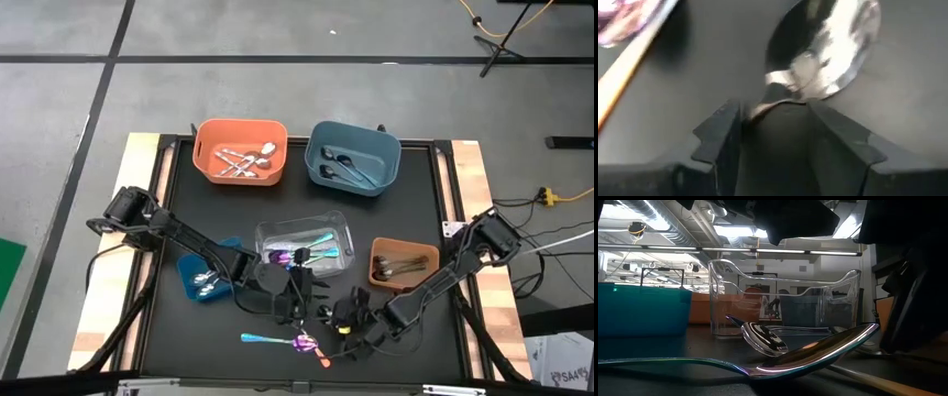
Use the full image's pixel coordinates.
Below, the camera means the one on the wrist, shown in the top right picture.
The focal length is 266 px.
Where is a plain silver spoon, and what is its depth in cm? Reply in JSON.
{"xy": [825, 51], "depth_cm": 12.0}
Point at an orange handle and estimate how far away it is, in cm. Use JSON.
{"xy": [610, 87], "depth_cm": 13.6}
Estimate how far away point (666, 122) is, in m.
0.13
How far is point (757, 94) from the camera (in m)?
0.12
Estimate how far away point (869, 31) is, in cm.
11.9
